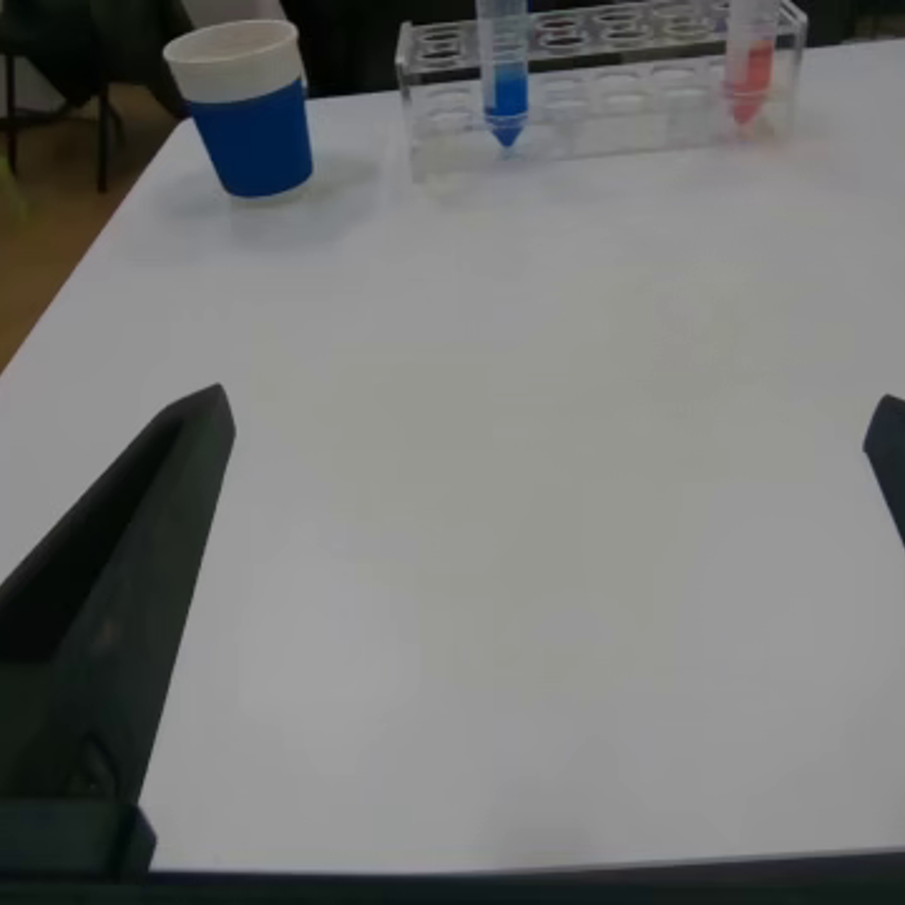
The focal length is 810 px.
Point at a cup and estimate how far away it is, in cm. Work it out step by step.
Location: (232, 61)
Edges: (191, 116), (306, 103)
Span in the image = sqrt((306 - 191)^2 + (116 - 103)^2) = 116 px
Real span ≈ 6.6 cm
Distance from the camera = focal length * real span / span in the image = 810 * 6.6 / 116 = 46.1 cm
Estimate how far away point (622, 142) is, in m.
0.512
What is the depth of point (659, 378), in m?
0.348
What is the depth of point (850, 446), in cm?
30.9
